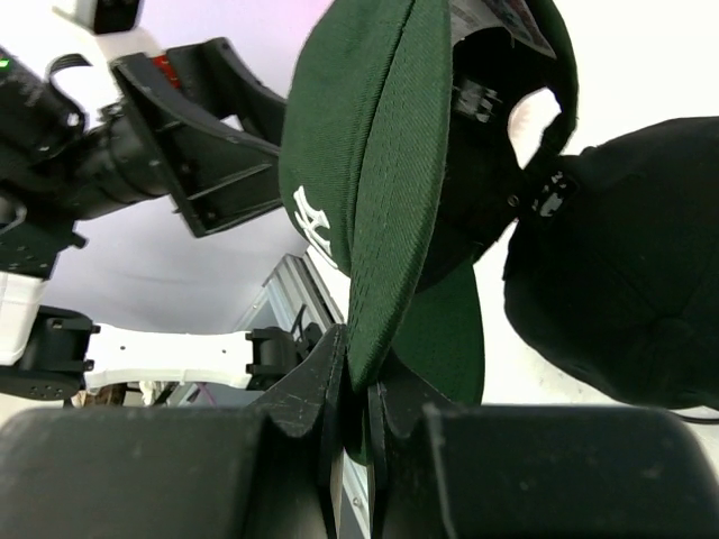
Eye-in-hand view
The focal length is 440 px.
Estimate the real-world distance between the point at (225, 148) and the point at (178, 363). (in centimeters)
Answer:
roughly 38.6 cm
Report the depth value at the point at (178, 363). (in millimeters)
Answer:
roughly 545 mm
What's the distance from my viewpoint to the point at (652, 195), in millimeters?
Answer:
roughly 208 mm
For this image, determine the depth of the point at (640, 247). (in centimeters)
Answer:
roughly 21.4 cm
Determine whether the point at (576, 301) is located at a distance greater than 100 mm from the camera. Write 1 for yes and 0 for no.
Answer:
1
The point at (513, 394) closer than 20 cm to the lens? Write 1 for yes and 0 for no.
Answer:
0
